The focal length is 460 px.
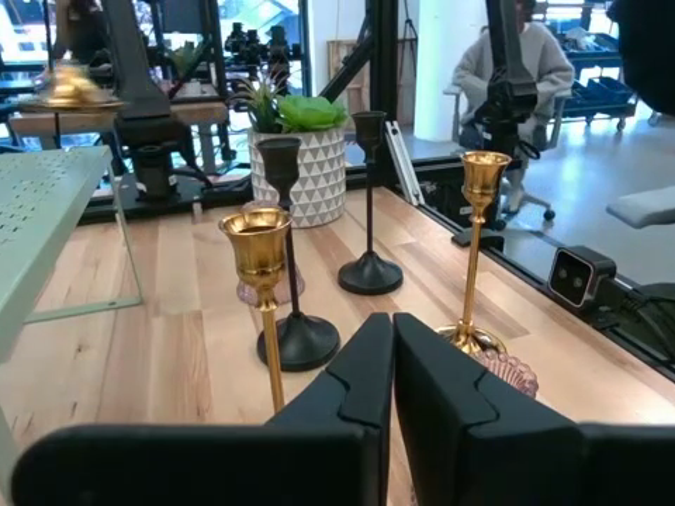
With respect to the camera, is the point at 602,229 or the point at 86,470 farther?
the point at 602,229

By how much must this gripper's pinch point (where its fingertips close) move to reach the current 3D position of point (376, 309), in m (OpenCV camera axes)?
(0.024, 0.034, 0.325)

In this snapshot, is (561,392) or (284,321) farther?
(284,321)

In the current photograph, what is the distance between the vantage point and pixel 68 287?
1.643 ft

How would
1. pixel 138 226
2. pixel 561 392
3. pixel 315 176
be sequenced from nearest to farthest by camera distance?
1. pixel 561 392
2. pixel 315 176
3. pixel 138 226

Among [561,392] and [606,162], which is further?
[606,162]

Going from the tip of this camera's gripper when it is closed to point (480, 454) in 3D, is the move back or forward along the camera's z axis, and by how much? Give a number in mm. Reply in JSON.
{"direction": "back", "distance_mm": 55}

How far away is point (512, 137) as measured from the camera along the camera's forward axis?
2.723ft

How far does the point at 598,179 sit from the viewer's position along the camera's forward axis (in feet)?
11.38

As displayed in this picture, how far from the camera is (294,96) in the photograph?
61.2 cm

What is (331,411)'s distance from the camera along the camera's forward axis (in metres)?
0.06

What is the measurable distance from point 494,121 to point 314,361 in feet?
2.10

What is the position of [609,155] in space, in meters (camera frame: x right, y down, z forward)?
(2.495, -0.897, 4.077)

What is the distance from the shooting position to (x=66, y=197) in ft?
0.91

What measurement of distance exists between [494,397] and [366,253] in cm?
42.0

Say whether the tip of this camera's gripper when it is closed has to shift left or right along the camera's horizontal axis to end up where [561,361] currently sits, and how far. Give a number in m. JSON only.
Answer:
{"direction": "right", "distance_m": 0.164}

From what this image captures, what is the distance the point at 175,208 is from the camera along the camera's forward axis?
691mm

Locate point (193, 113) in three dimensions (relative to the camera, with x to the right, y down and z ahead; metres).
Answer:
(-0.608, -0.593, 1.951)

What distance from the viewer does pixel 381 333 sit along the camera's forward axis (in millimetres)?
91

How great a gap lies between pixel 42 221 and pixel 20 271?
0.07 metres

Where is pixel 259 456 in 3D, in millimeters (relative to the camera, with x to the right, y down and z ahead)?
(-6, 16, 35)

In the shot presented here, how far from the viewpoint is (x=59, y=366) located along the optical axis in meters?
0.38

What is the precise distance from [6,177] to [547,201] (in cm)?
322.4

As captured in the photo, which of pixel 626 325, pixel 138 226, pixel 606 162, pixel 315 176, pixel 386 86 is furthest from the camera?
pixel 606 162

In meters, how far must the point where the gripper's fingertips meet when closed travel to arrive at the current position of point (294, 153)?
0.22

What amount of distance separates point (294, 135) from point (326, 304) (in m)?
0.24

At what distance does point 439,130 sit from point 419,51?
0.77 meters
